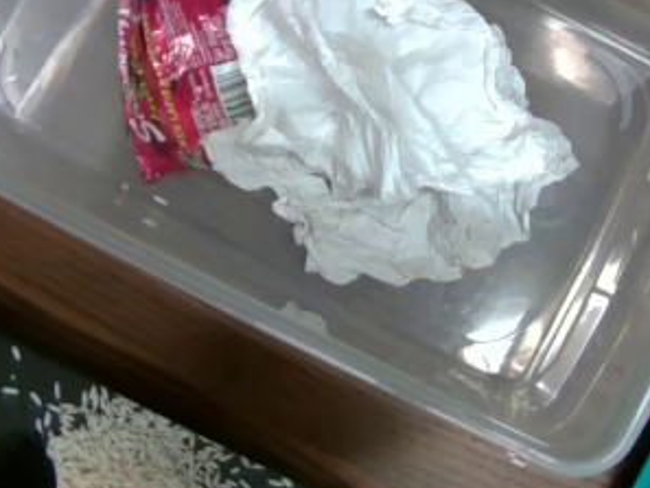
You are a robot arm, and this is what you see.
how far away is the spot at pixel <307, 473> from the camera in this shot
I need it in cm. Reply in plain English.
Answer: Maybe 31.7 centimeters.
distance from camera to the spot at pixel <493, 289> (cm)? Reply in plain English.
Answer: It's roughly 31.1 centimeters from the lens.
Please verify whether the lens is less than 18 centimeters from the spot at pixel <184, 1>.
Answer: No.
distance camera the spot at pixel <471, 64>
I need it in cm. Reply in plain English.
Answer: 29.3 centimeters or so.
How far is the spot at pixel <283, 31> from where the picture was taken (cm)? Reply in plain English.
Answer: Its depth is about 29.9 centimeters.
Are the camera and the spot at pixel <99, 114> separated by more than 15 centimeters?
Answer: Yes.
